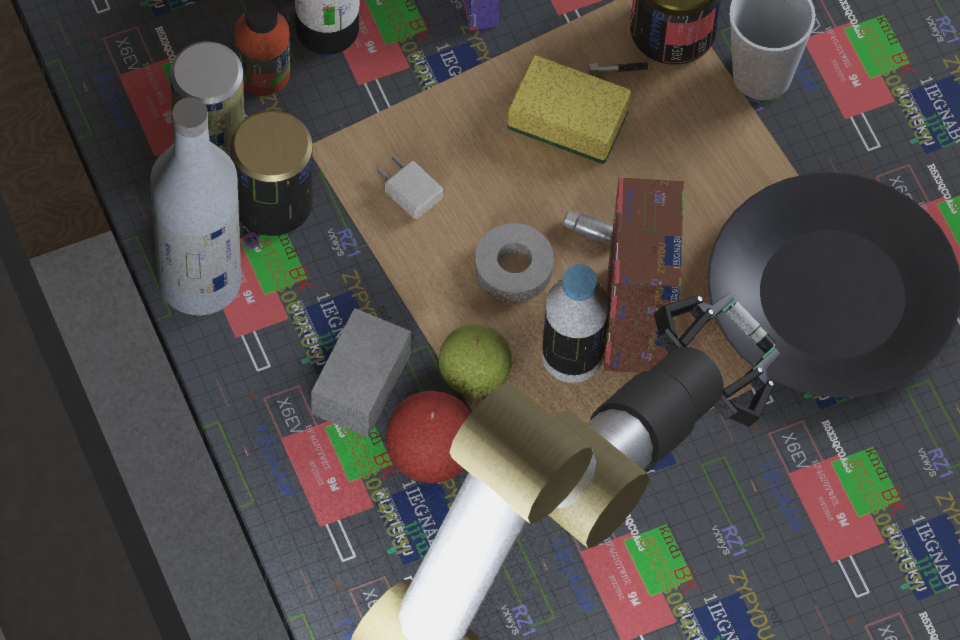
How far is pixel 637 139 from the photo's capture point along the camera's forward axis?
13.604 ft

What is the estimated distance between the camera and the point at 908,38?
165.61 inches

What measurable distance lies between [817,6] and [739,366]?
0.393 metres

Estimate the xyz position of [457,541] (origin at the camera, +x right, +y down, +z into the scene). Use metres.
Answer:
(-0.018, 0.181, 3.632)

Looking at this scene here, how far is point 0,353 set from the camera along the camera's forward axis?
3.801 metres

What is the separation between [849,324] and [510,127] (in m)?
0.368

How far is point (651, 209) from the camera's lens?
12.850ft

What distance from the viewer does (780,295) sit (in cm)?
407.0

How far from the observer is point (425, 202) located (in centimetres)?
408.8

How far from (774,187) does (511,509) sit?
62.0 centimetres

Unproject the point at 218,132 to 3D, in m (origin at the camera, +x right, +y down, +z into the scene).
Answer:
(-0.238, -0.171, 4.063)

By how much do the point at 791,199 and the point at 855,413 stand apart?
0.218 m

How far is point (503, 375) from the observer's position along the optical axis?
13.077ft

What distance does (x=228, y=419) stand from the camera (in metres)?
4.001
